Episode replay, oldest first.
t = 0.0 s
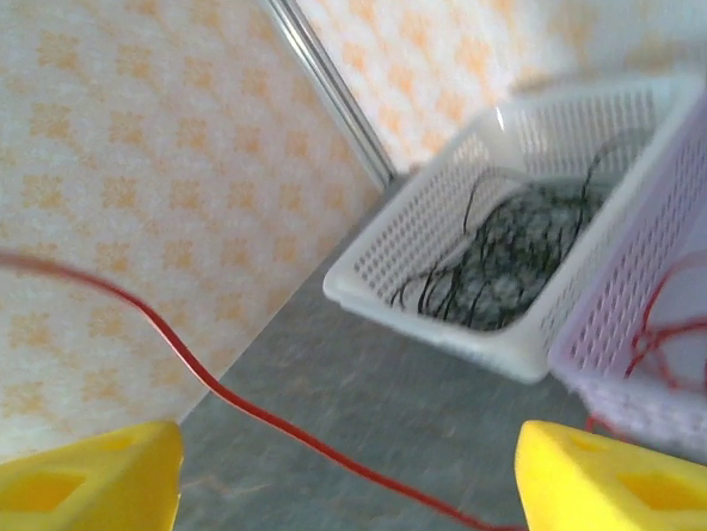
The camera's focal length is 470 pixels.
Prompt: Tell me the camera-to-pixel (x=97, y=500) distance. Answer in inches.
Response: 2.5

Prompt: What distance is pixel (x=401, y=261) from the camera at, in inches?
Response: 21.9

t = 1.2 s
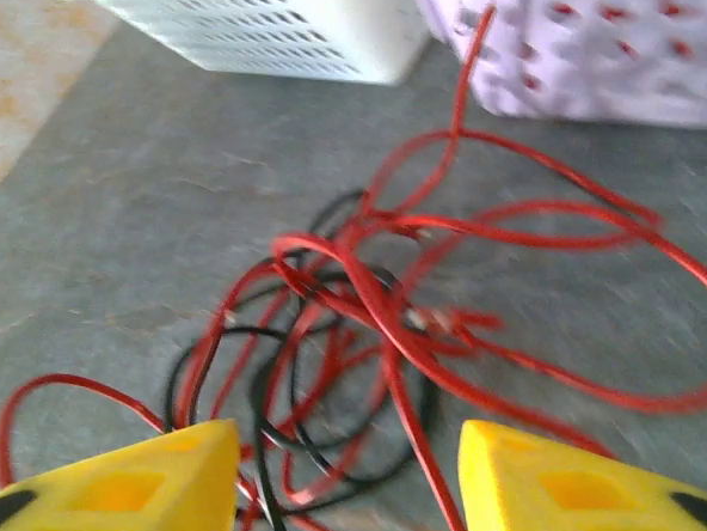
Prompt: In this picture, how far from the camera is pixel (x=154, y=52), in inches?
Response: 17.3

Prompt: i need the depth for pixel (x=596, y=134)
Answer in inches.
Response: 7.0

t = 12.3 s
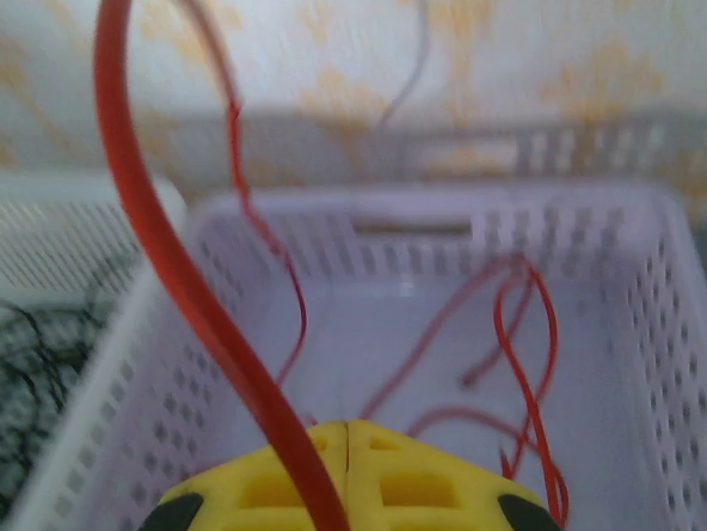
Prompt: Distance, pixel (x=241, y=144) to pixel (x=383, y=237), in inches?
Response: 4.8

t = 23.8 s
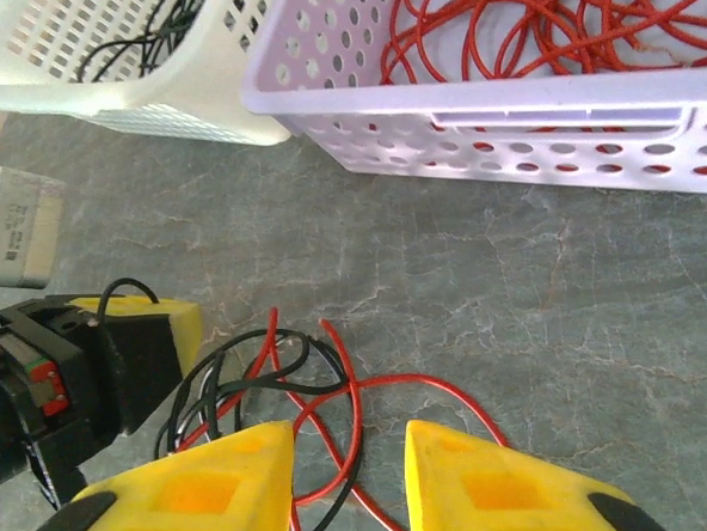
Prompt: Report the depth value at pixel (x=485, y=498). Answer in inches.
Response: 2.8

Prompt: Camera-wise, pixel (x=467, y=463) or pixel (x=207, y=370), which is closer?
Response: pixel (x=467, y=463)

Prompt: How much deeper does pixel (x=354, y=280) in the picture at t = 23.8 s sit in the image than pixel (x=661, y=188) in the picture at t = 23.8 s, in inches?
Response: 2.4

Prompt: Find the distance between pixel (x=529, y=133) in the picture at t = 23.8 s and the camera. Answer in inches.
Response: 6.3

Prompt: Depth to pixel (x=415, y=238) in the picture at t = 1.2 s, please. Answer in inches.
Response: 7.6

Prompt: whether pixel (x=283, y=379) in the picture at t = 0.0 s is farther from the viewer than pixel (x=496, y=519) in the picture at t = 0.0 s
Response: yes

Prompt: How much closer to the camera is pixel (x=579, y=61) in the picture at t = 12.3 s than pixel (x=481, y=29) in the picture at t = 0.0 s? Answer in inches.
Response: 14.4

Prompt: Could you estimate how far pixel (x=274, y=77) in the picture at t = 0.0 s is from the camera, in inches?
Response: 31.3

